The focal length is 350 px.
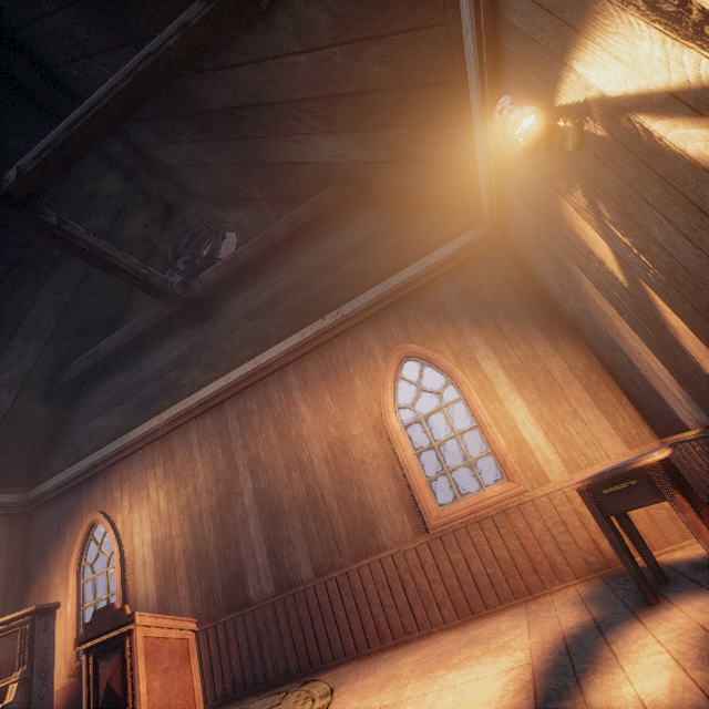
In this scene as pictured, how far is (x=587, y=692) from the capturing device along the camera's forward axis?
6.00 feet

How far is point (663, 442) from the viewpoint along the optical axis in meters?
3.39

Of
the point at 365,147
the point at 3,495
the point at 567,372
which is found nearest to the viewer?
the point at 567,372

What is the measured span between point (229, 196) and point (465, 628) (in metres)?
8.05

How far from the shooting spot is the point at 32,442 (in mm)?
7051

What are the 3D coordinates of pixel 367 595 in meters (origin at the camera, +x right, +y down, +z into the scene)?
(0.15, 2.78, 4.09)

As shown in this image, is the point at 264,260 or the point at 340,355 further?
the point at 264,260

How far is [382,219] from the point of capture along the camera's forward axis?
5.79 m

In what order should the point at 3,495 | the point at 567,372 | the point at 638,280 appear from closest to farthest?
the point at 638,280, the point at 567,372, the point at 3,495

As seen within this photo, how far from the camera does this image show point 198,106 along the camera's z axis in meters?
5.13

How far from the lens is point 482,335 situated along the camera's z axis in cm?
453

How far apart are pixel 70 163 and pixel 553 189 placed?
4910 mm

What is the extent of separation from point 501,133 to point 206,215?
6433 millimetres

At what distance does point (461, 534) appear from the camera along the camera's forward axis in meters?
3.91

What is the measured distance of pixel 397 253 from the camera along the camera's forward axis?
5477 mm

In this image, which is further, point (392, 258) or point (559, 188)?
point (392, 258)

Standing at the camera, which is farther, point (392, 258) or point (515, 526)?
point (392, 258)

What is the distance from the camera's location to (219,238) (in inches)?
291

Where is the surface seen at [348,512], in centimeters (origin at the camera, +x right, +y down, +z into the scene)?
(-8, 201, 450)

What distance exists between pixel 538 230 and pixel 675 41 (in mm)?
2240

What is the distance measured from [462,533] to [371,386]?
207cm

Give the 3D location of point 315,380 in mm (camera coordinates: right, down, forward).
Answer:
(-588, 389, 5297)

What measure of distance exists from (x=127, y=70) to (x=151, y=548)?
6273 mm
